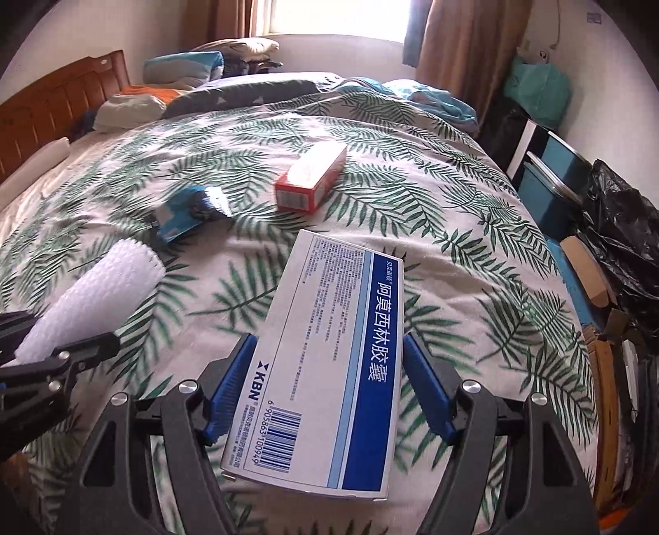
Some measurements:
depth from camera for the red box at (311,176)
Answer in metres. 0.246
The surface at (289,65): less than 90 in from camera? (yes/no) Yes
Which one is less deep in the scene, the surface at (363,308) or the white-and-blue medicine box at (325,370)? white-and-blue medicine box at (325,370)
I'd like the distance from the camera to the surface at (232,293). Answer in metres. 0.179
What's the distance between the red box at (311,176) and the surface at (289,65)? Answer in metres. 1.753
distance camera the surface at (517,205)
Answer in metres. 0.334
